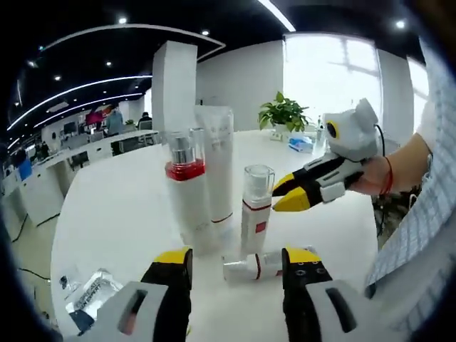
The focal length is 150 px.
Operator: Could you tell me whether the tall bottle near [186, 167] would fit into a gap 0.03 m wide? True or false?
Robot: false
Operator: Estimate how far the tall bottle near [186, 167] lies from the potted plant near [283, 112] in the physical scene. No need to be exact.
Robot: 106 cm
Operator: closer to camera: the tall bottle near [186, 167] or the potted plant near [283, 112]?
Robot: the tall bottle
